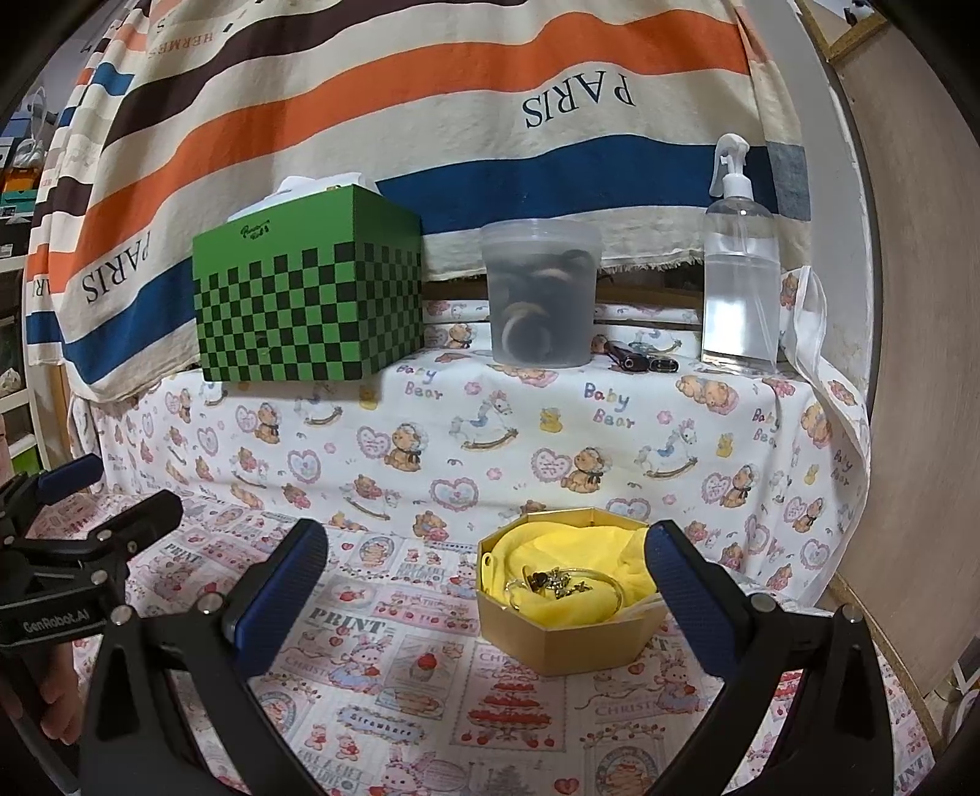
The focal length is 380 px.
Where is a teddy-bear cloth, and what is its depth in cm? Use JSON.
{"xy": [490, 441], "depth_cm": 26.3}
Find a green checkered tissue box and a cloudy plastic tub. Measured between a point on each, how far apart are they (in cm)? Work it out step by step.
Green checkered tissue box: at (307, 307), depth ~ 22.7 cm
Cloudy plastic tub: at (539, 294), depth ~ 24.6 cm
Offset across the image ~ 15.9 cm
Depth offset = 24.6 - 22.7 = 1.9 cm
Straight-line distance = sqrt(offset across the image**2 + depth offset**2) = sqrt(15.9**2 + 1.9**2) = 16.0 cm
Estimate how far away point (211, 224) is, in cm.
26.8
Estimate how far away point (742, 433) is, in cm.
22.7
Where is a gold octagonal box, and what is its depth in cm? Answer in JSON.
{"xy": [564, 643], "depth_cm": 15.7}
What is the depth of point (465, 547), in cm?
28.6
